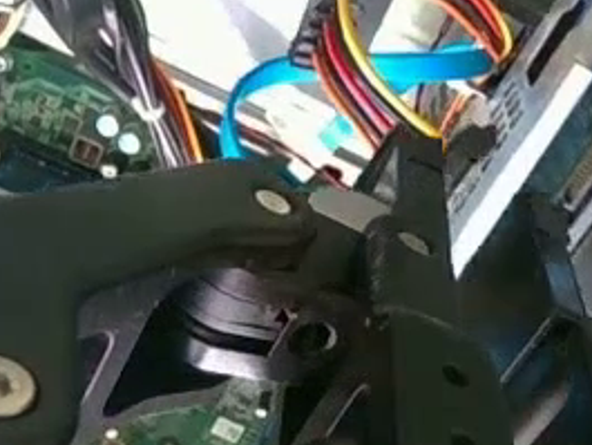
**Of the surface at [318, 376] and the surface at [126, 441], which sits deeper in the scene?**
the surface at [126, 441]

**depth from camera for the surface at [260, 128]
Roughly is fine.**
30 centimetres

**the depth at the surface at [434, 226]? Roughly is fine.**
13 centimetres

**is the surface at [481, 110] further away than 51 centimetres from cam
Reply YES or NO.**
NO

